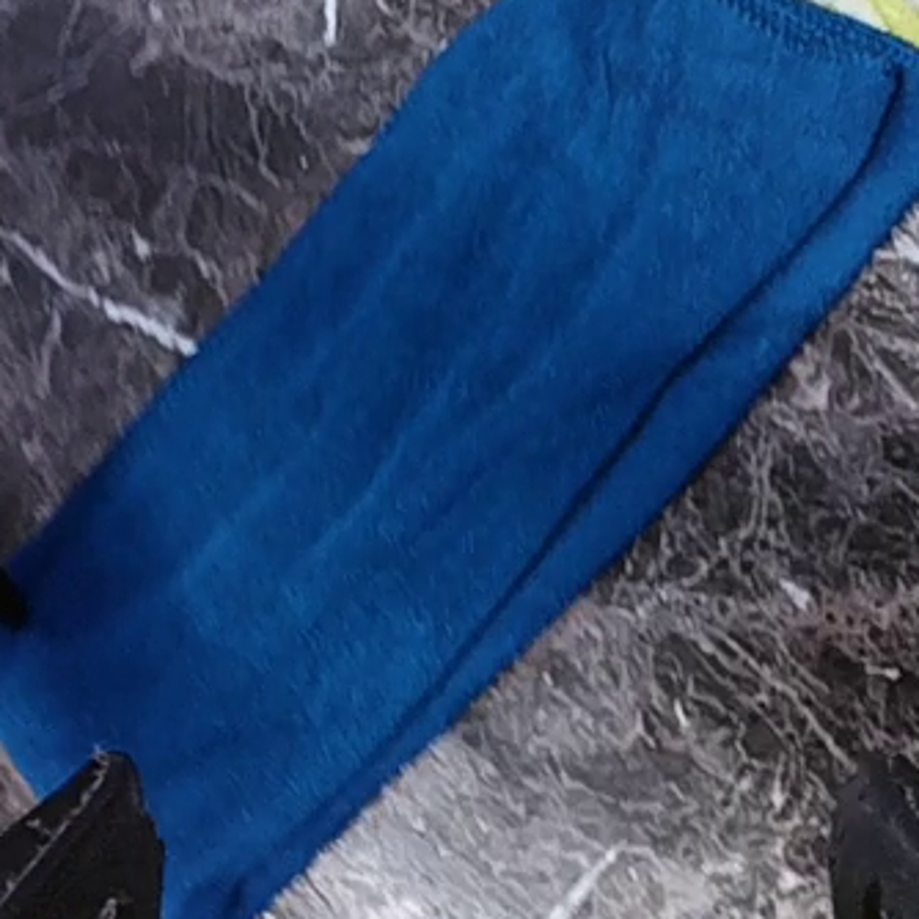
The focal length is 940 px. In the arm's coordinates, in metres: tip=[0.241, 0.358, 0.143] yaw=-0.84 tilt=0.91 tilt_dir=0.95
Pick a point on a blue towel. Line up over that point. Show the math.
Blue towel: pixel (642, 174)
Where the gripper would land: (646, 770)
Error right in the picture ≈ 0.010 m
Error up in the picture ≈ 0.158 m
Picture right, in the arm's axes = (cos(yaw), sin(yaw)) = (cos(-0.84), sin(-0.84)) = (0.667, -0.745)
Picture up, in the arm's axes = (-sin(yaw), cos(yaw)) = (0.745, 0.667)
Move = error right × picture right + error up × picture up = 0.010 × (0.667, -0.745) + 0.158 × (0.745, 0.667) = (0.124, 0.098) m
Goal = tip + move = (0.241, 0.358) + (0.124, 0.098) = (0.365, 0.456) m
Length of the move = √(0.124² + 0.098²) = 0.158 m
Lined up before the move (within 0.02 m)? 0.158 ≥ 0.02, so no
